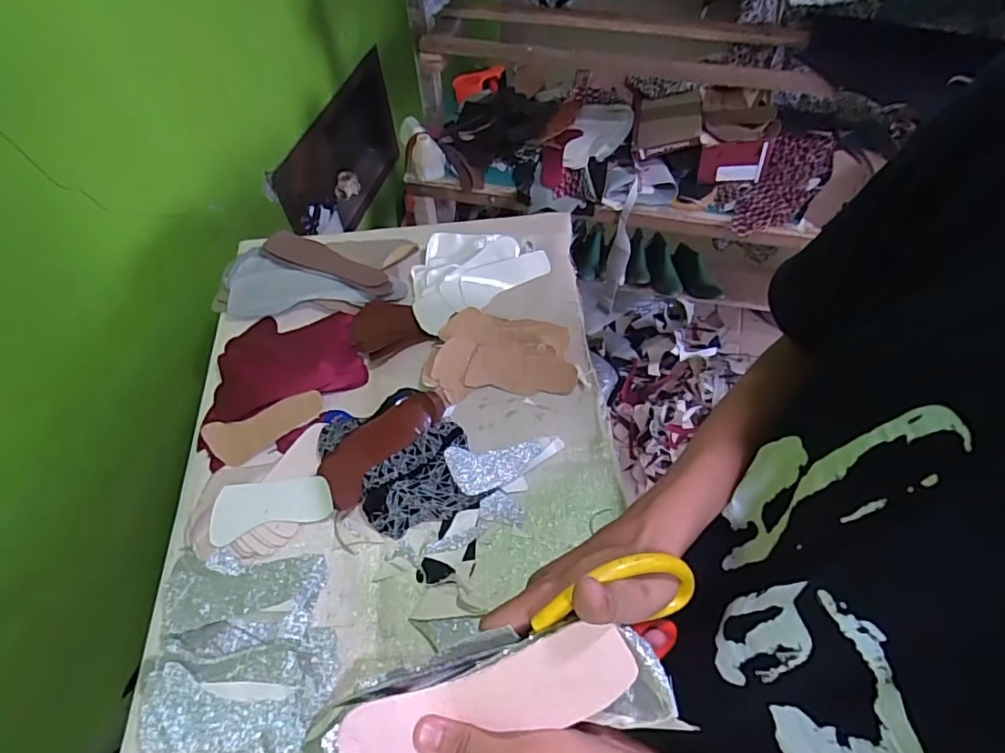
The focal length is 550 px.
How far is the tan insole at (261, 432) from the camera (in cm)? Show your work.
Edge pixels: (203, 442), (323, 404)
Actual size ≈ 18.3 cm
Size in the image = √((323 − 203)² + (442 − 404)²) = 126 px
Distance from the camera = focal length × actual size / size in the image = 550 × 18.3 / 126 = 79.9 cm
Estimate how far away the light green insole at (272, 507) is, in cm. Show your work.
Edge pixels: (209, 520), (330, 488)
Actual size ≈ 16.4 cm
Size in the image = √((330 − 209)² + (520 − 488)²) = 125 px
Distance from the camera = focal length × actual size / size in the image = 550 × 16.4 / 125 = 72.2 cm
